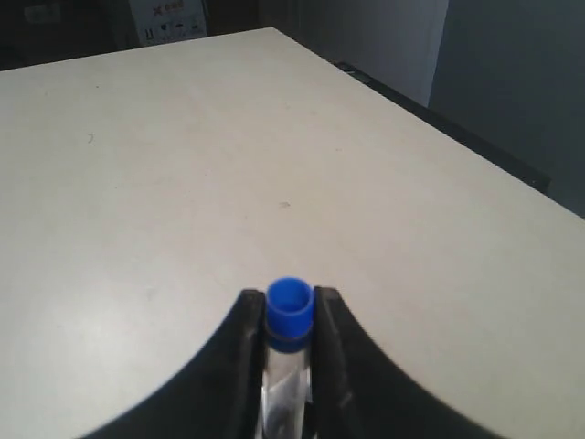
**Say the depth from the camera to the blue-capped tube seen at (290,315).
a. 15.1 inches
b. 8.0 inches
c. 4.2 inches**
c

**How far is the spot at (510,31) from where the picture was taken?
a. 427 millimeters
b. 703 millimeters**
b

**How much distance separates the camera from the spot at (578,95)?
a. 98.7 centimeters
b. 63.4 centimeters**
b

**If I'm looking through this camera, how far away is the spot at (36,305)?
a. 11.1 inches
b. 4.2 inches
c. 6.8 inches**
a

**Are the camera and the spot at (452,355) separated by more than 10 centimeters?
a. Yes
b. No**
a

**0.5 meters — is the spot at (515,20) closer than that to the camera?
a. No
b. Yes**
a

